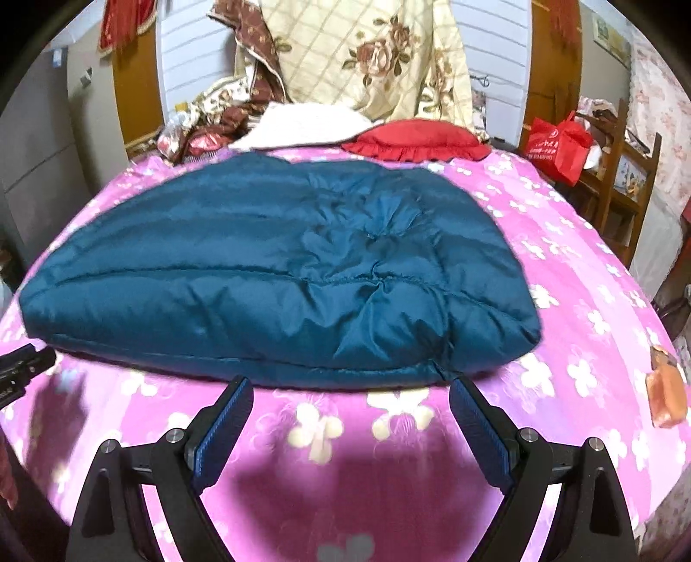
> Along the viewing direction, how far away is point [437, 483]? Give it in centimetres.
I'd estimate 12.7 centimetres.
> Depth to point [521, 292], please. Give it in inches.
Somewhere near 5.1 inches.
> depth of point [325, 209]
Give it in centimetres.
That's 18.1 centimetres.
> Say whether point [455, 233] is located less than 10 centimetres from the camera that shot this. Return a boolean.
false
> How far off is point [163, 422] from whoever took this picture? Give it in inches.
Its depth is about 5.9 inches.
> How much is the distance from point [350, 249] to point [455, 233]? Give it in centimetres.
approx 7.2 centimetres
